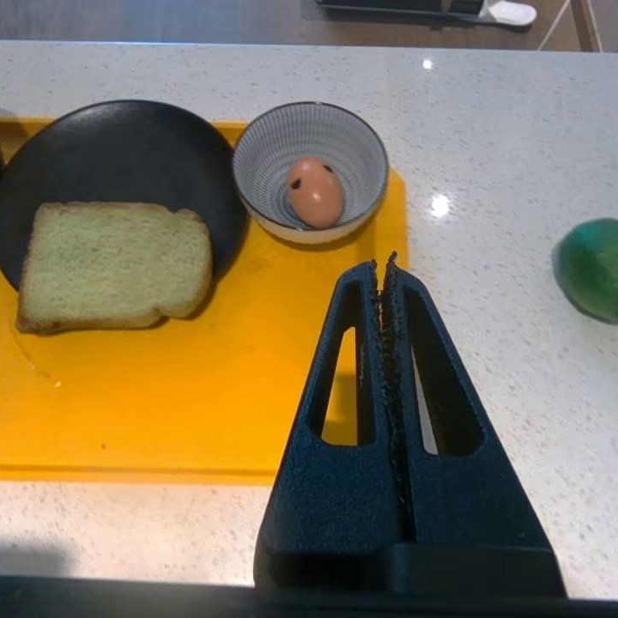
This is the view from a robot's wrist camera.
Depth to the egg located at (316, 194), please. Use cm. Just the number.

41.9

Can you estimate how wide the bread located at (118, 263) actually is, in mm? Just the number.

137

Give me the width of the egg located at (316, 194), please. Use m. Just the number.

0.042

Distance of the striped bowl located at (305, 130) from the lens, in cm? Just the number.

44.3

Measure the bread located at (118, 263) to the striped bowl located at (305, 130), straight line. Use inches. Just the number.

7.0

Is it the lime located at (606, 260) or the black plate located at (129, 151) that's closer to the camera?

lime

